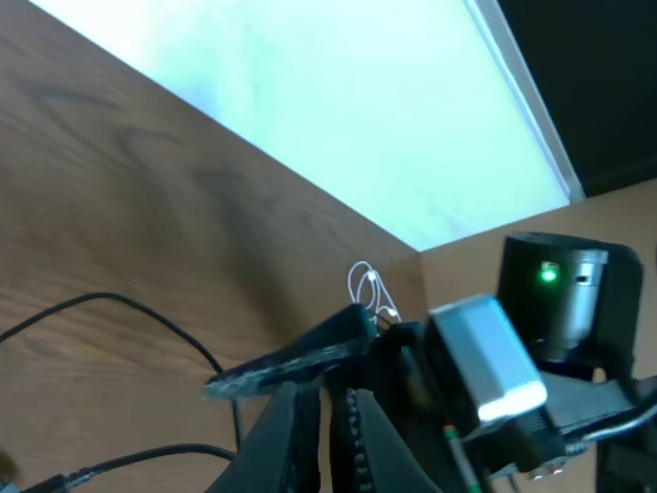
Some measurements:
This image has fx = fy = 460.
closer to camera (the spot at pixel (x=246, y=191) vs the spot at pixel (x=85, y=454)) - the spot at pixel (x=85, y=454)
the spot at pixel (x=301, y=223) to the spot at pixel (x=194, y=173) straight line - 220 mm
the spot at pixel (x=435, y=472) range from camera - 187 mm
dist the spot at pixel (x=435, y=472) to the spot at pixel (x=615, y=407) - 94 mm
